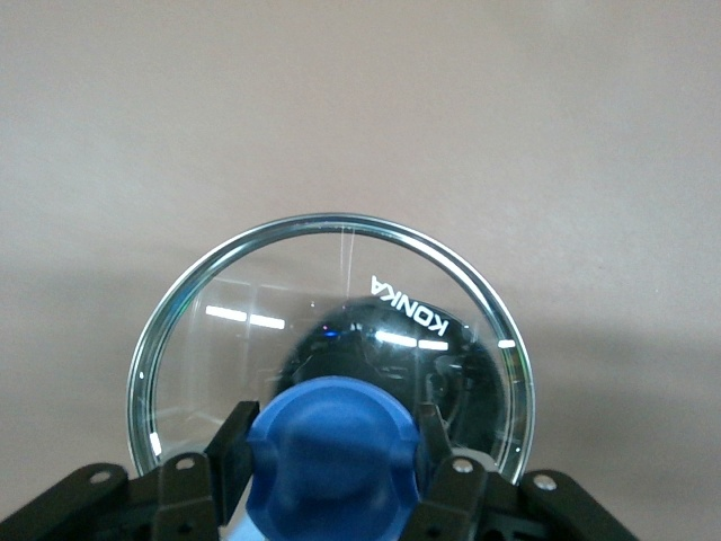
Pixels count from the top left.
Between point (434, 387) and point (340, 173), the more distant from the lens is point (340, 173).
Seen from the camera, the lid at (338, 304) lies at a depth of 7.4 inches.
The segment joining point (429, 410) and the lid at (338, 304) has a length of 2.4 inches.
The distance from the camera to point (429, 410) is 5.9 inches.
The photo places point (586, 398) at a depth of 15.8 inches.
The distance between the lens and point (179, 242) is 14.9 inches.
